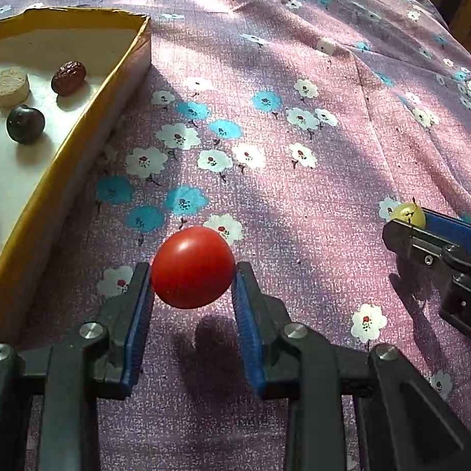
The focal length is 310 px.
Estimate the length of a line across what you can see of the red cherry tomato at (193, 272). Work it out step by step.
Actual size ≈ 2.8 cm
Endpoints: (174, 233), (209, 303)
Size in pixels = √((209 - 174)² + (303 - 233)²) = 78 px
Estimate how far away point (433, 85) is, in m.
0.278
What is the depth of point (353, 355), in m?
0.065
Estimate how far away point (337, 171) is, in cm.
19.6
